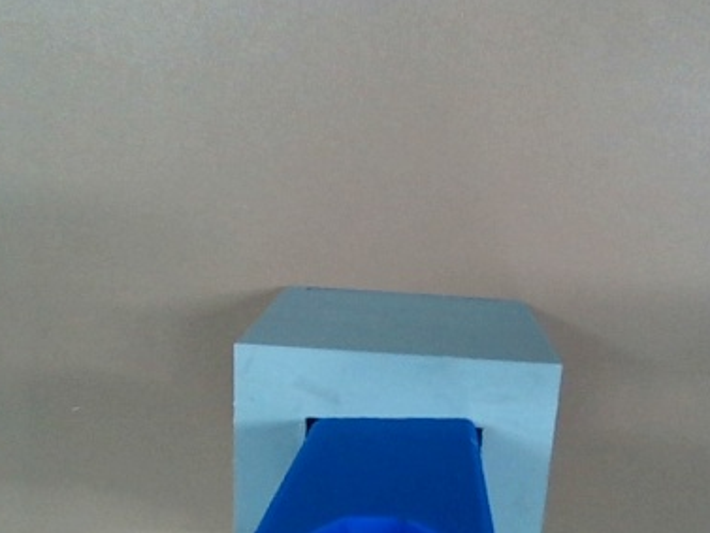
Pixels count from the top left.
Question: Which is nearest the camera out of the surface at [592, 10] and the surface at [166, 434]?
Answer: surface at [592, 10]

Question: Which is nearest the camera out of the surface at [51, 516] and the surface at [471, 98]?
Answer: surface at [471, 98]

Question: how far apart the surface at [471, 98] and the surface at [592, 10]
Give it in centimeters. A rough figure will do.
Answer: 5

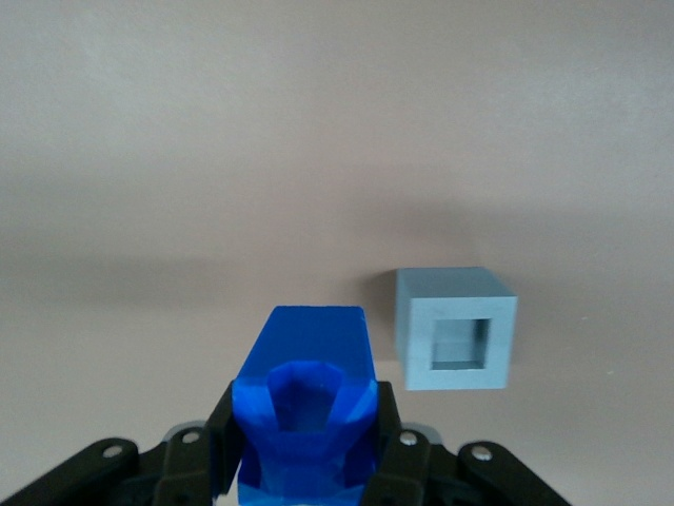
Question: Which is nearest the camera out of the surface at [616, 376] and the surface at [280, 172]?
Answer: surface at [280, 172]

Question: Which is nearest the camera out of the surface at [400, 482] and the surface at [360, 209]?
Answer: surface at [400, 482]

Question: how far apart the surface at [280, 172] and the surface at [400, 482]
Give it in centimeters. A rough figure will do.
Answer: 33

